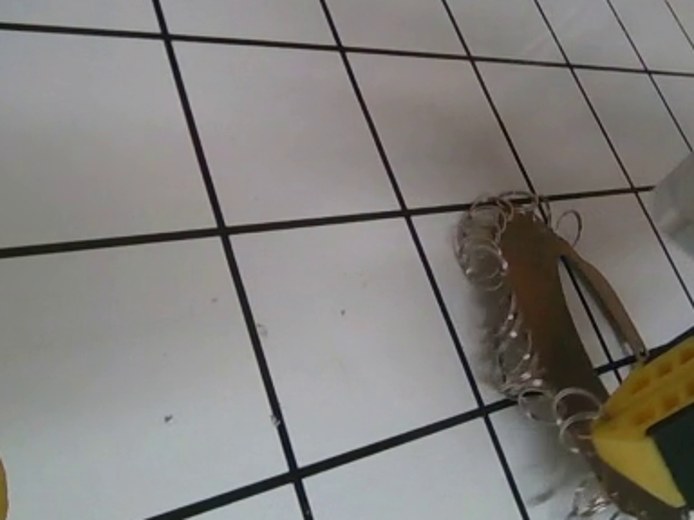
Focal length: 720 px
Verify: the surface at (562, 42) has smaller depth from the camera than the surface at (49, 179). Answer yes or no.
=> No.
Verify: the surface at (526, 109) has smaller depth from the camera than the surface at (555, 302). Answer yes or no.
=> No.
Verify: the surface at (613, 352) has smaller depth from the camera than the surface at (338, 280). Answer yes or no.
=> No.
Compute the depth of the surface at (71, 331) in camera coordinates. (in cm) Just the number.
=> 24.8
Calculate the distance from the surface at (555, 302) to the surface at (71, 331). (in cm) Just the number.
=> 23.7
